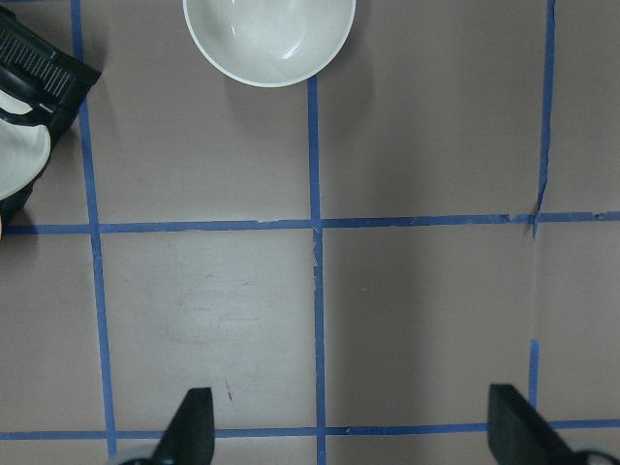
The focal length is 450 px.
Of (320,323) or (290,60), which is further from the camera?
(320,323)

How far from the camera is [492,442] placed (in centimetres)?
14.3

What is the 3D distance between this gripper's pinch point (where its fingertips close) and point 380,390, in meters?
0.375

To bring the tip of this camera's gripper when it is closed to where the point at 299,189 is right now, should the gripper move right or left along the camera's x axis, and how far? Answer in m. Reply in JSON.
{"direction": "left", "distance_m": 0.027}

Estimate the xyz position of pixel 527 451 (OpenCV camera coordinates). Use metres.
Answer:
(0.056, 0.058, 0.118)

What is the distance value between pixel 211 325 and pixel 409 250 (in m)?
0.234

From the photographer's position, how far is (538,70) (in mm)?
461

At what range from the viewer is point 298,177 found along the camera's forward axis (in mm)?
478

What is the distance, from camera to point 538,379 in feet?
1.662

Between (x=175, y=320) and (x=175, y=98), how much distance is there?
0.240 metres

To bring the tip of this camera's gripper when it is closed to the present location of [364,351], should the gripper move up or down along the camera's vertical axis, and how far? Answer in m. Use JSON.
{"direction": "down", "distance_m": 0.076}

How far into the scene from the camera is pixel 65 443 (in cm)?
51.8

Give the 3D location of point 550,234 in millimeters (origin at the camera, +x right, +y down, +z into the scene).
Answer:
(255, 3, 483)

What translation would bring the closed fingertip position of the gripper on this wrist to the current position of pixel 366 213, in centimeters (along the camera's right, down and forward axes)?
(4.5, -7.8, 32.2)

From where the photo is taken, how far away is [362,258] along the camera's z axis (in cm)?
48.9

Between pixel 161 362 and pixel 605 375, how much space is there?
1.652 feet

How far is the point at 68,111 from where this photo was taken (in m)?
0.457

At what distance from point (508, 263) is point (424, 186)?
125 mm

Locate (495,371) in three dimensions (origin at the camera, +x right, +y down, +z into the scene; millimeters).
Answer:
(205, 158, 505)

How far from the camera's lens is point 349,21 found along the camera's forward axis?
1.359 feet

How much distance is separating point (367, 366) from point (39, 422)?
384mm

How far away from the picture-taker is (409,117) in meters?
0.469

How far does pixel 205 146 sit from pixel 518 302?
0.380m

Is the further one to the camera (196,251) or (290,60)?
(196,251)
